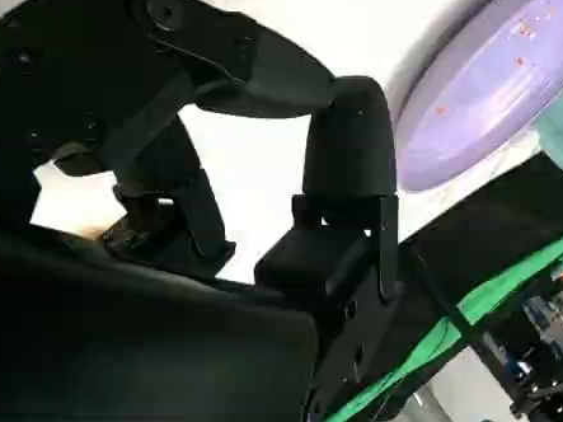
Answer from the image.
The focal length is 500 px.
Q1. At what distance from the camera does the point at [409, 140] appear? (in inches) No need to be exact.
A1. 12 inches

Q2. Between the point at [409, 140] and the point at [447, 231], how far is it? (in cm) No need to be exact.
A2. 67 centimetres

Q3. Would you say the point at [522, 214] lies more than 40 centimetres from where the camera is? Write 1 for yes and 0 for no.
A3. 1

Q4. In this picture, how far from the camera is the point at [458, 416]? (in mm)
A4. 1585 millimetres

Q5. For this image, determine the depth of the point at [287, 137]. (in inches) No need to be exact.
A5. 10 inches

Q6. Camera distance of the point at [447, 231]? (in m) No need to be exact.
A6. 0.92 metres

